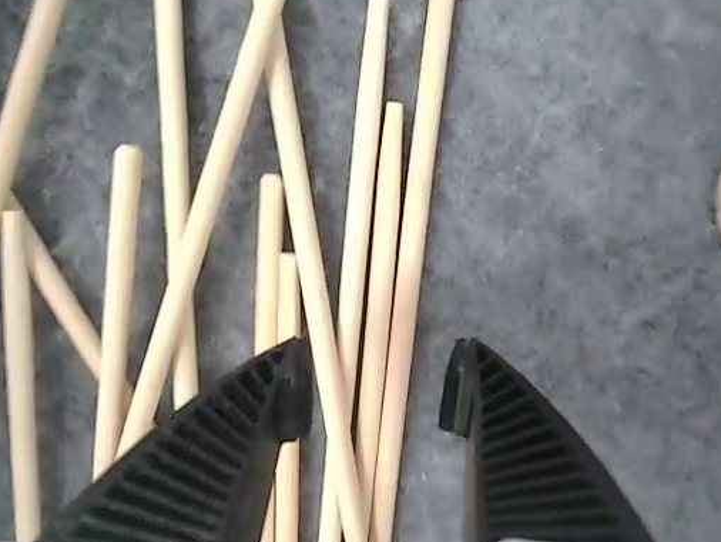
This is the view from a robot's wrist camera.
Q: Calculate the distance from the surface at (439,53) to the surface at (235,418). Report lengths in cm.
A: roughly 9.1 cm
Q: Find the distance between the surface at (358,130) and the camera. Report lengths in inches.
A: roughly 5.8 in
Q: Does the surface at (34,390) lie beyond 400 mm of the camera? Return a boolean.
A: false
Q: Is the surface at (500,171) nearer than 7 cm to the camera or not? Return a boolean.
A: false
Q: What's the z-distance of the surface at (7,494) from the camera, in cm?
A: roughly 16.6 cm
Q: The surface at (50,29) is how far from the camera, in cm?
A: roughly 14.0 cm
